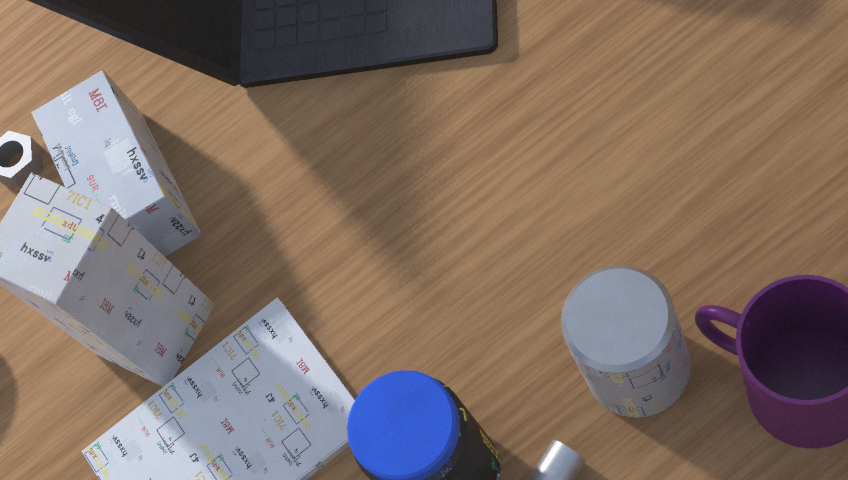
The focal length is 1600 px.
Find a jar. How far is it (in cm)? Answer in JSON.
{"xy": [418, 432], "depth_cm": 101.2}
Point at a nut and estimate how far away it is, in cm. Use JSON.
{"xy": [27, 161], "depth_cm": 130.3}
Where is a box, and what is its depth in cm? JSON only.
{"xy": [99, 280], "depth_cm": 108.2}
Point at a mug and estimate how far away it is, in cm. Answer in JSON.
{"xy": [791, 357], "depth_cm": 110.0}
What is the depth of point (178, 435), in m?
1.187
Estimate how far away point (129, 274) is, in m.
1.111
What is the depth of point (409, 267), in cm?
120.3
